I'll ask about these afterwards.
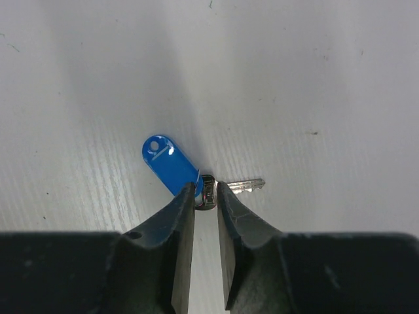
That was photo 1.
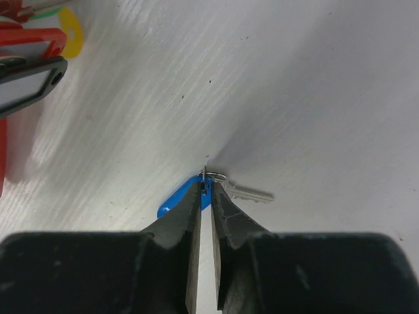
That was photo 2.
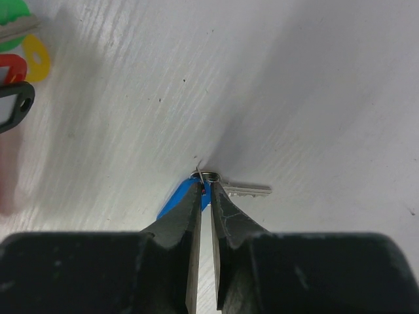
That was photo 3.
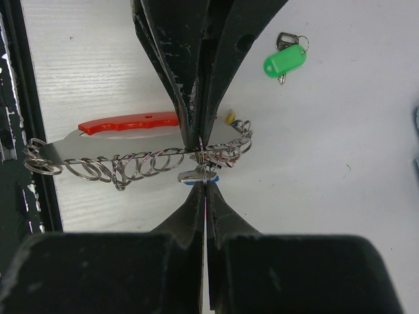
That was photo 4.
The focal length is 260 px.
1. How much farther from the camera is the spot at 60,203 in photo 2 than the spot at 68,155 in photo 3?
2.5 cm
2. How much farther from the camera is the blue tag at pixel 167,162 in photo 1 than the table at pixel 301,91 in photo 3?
2.3 cm
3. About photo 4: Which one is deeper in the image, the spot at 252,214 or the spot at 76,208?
The spot at 252,214
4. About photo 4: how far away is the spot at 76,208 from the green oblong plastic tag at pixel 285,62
Roughly 24.3 cm
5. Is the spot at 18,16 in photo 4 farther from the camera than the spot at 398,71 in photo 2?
Yes
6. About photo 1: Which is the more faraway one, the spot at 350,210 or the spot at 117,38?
The spot at 350,210
